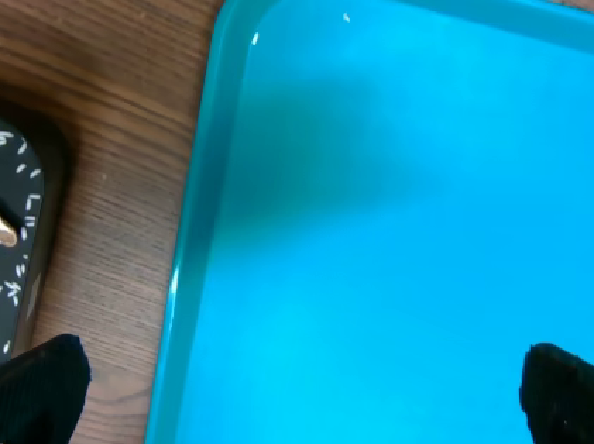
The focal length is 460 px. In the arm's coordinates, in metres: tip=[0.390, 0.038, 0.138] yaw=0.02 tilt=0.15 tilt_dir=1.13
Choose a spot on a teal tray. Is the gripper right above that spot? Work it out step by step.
Teal tray: at (469, 192)
Going straight down, the gripper lands at: (286, 176)
Offset right in the image: about 0.096 m
Offset up in the image: about -0.009 m
Image right, in the arm's axes = (cos(yaw), sin(yaw)) = (cos(0.02), sin(0.02)) = (1.000, 0.020)
Image up, in the arm's axes = (-sin(yaw), cos(yaw)) = (-0.020, 1.000)
Move = offset right * image right + offset up * image up = 0.096 * (1.000, 0.020) + (-0.009) * (-0.020, 1.000) = (0.096, -0.007) m
Goal = tip + move = (0.390, 0.038) + (0.096, -0.007) = (0.486, 0.031) m
Distance to move = sqrt(0.096^2 + (-0.007)^2) = 0.096 m
Lined up (within 0.02 m)? 0.096 >= 0.02, so no
